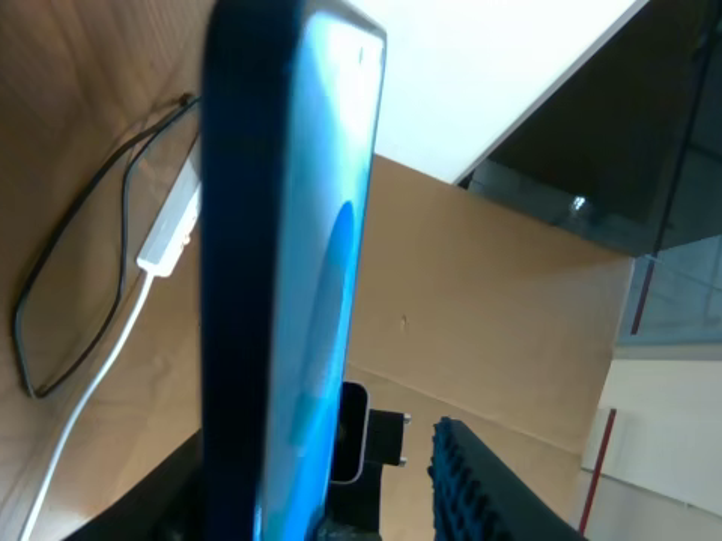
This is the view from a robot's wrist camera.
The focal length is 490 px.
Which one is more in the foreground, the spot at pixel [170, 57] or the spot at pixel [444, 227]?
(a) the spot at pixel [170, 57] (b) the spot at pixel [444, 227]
a
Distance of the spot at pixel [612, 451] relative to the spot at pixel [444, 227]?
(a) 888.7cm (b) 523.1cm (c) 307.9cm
c
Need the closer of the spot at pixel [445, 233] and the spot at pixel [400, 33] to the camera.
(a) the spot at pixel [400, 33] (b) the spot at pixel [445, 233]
a
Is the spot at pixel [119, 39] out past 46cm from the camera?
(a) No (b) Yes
a
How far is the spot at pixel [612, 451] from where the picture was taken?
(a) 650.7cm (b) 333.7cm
b
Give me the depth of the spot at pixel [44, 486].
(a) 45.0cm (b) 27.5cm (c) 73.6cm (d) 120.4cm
a
